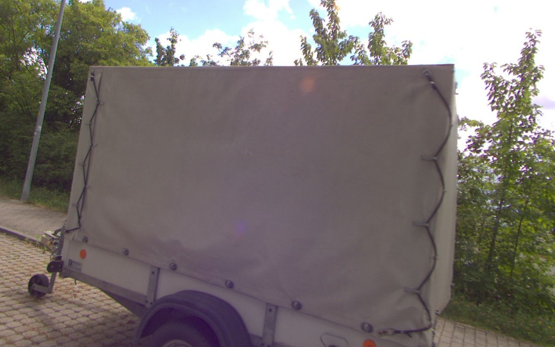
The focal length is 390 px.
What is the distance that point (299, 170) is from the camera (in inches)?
83.0

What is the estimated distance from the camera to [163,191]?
2508mm

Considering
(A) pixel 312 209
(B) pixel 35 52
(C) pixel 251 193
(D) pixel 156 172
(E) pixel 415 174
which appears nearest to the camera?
(E) pixel 415 174

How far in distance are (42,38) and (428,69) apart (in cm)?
1328

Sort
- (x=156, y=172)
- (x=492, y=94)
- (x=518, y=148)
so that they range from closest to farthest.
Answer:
(x=156, y=172)
(x=518, y=148)
(x=492, y=94)

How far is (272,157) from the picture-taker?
2.17m

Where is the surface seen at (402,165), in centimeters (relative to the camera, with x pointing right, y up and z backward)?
(60, 4, -193)

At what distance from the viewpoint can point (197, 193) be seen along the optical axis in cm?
240

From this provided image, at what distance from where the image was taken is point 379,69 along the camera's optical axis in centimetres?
202

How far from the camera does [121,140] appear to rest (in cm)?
272

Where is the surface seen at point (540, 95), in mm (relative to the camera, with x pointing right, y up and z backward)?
(4551, 1304, -7002)

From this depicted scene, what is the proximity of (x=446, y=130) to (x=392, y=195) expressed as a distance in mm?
378

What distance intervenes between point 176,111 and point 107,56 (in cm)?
1077

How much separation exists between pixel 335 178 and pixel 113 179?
158cm

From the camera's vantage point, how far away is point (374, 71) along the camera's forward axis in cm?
200

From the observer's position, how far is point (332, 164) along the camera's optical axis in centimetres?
204

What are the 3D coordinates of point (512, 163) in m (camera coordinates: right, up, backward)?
(3.63, 0.15, -6.24)

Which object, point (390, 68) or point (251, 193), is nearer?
point (390, 68)

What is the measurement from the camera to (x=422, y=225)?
6.06 ft

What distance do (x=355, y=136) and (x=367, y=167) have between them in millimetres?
165

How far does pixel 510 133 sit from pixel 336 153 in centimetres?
612

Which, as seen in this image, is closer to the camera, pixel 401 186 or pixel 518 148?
pixel 401 186
